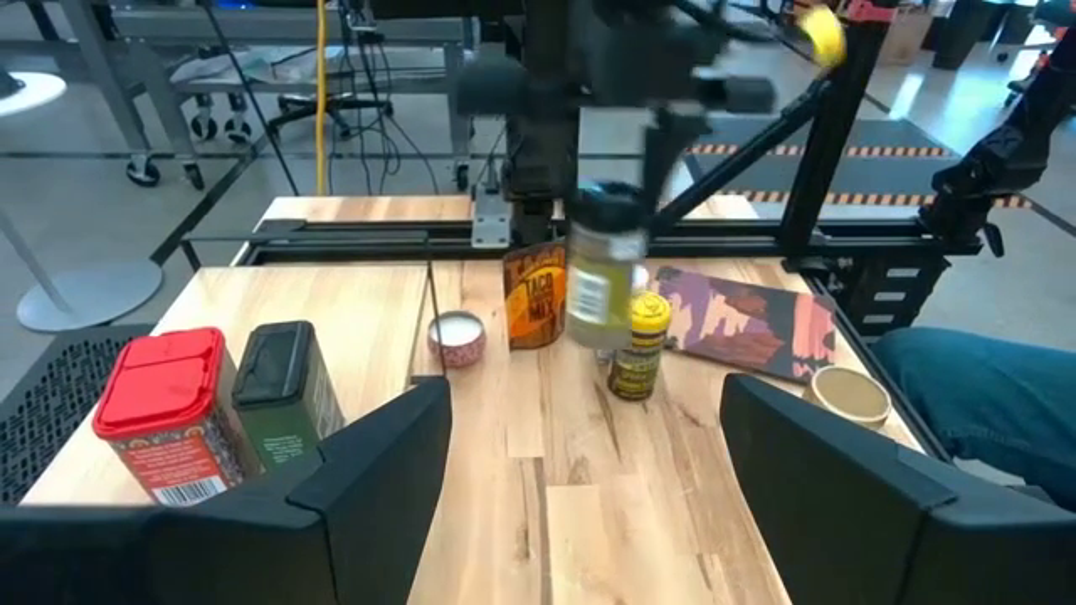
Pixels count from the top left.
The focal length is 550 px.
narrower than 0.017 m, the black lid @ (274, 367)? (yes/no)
No
